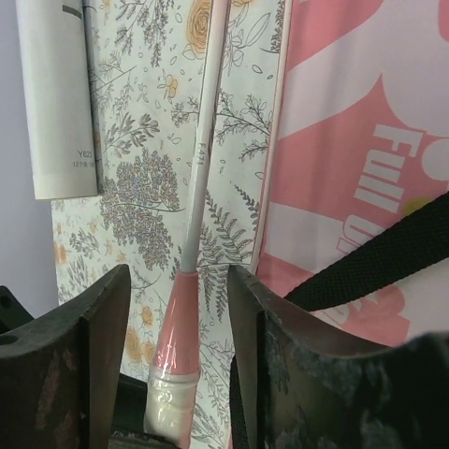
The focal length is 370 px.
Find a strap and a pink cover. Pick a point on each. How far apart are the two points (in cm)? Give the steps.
Strap: at (440, 231), depth ≈ 11.7 cm
Pink cover: at (377, 133), depth ≈ 13.4 cm
Gap across the image ≈ 3.8 cm
Depth gap = 13.4 - 11.7 = 1.7 cm
Distance = √(gap across the image² + depth gap²) = √(3.8² + 1.7²) = 4.2 cm
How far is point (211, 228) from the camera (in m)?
0.254
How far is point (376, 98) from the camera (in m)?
0.134
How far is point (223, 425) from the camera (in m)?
0.269
